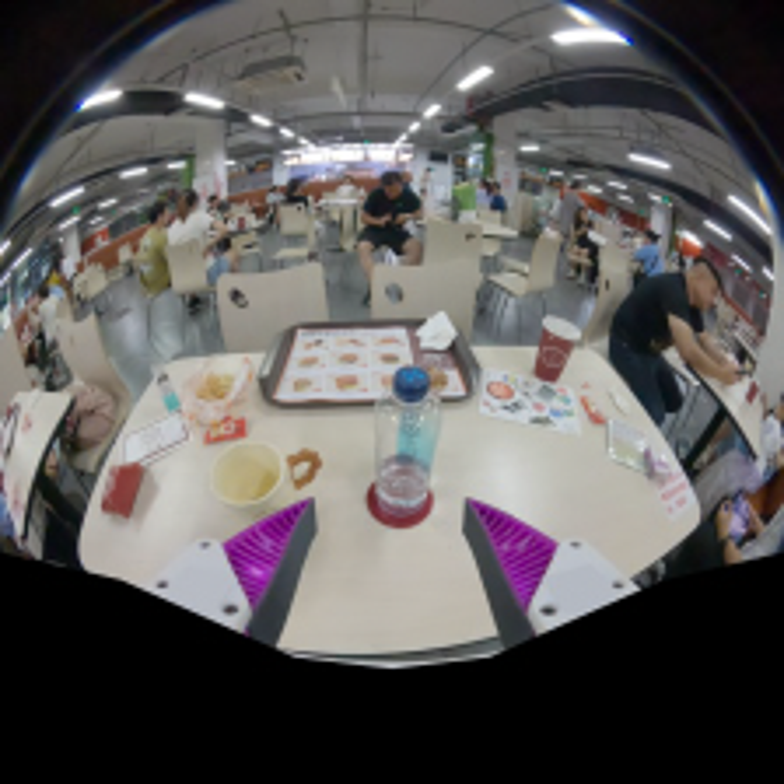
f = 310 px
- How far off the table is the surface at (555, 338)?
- It's 10.8 centimetres up.
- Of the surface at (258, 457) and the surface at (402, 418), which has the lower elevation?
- The surface at (258, 457) is lower.
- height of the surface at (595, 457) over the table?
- It's 0.0 centimetres up.
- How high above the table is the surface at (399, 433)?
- It's 16.7 centimetres up.
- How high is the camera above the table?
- It's 37.5 centimetres up.
